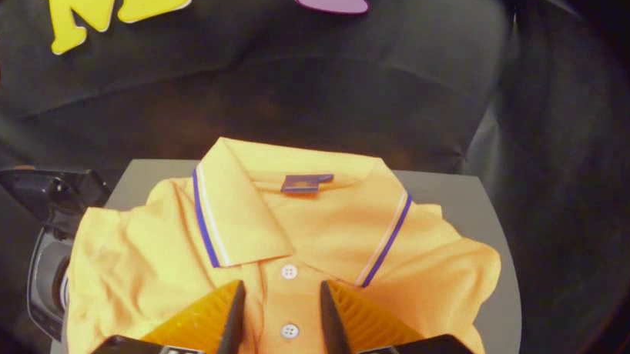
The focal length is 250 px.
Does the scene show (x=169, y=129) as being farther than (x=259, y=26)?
Yes

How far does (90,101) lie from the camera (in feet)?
1.316

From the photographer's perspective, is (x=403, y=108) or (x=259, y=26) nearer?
(x=259, y=26)

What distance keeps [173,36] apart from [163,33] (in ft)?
0.082

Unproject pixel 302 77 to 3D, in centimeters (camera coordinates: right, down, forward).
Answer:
(-2.2, -24.7, 49.4)

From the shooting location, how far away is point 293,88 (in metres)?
0.515

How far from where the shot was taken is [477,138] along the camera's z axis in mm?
491

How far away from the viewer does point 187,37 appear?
36.6 cm

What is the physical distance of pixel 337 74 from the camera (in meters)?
0.492

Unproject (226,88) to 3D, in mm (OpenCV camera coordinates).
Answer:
(-187, -227, 487)

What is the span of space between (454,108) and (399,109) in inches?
5.70

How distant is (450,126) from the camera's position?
54.8cm

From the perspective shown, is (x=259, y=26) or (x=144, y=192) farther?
(x=259, y=26)

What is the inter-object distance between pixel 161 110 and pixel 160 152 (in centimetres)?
16.2

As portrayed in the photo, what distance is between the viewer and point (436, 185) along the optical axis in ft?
0.767

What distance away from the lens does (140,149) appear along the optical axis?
1.866 feet

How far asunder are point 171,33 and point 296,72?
11.22 inches
